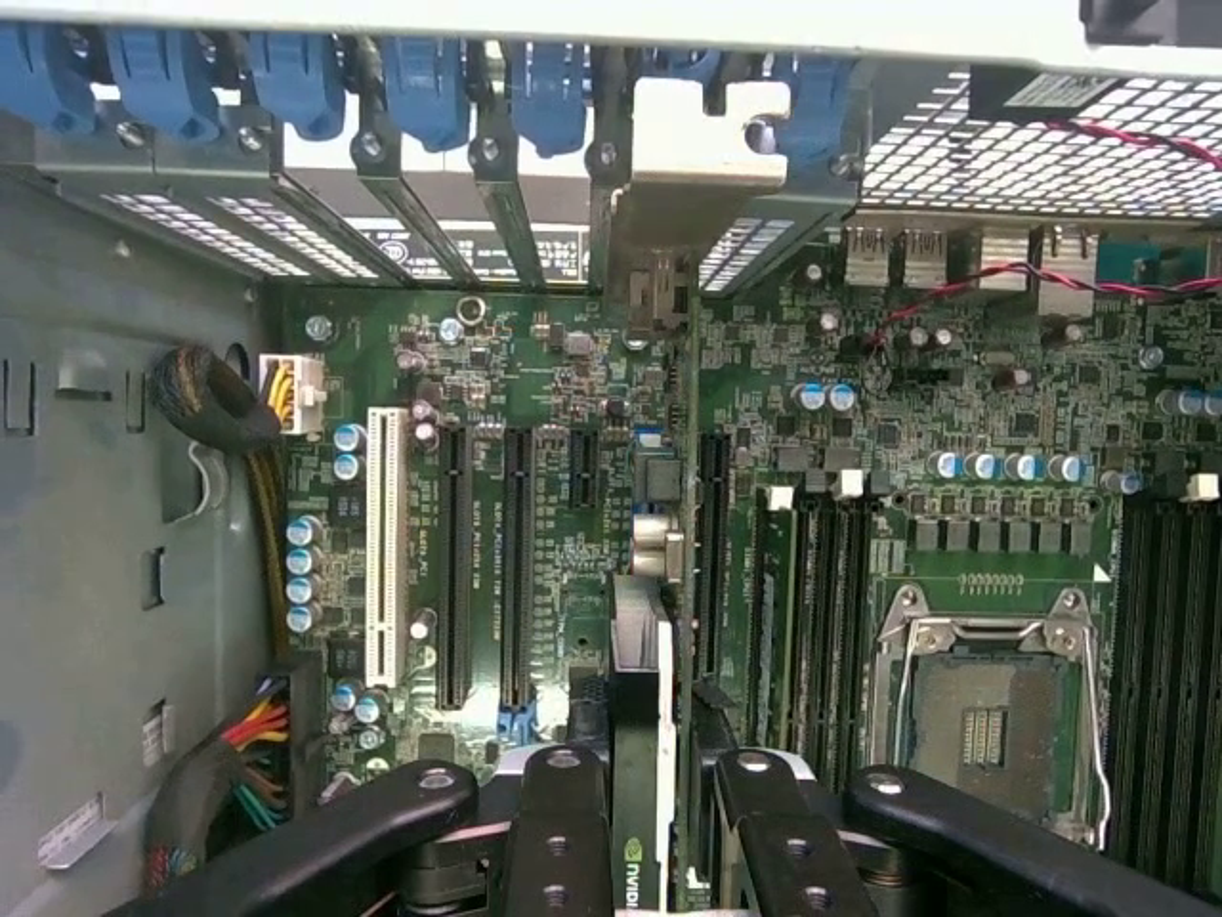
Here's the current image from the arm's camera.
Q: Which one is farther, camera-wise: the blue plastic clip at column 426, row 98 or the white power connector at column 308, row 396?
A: The white power connector, I'd say.
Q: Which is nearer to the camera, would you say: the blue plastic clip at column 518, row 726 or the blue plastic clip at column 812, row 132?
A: Going with the blue plastic clip at column 812, row 132.
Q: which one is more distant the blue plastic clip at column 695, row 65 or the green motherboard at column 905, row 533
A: The green motherboard lies farther out.
